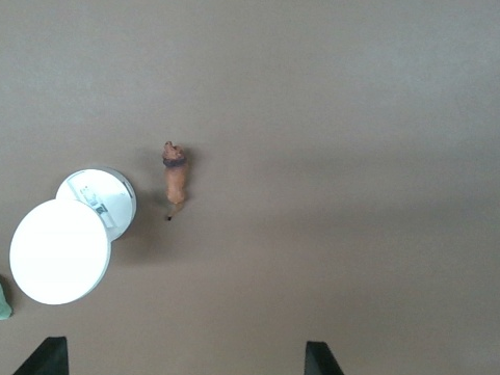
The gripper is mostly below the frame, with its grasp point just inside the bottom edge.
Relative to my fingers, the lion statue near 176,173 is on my left.
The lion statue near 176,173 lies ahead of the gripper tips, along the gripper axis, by 421 mm.
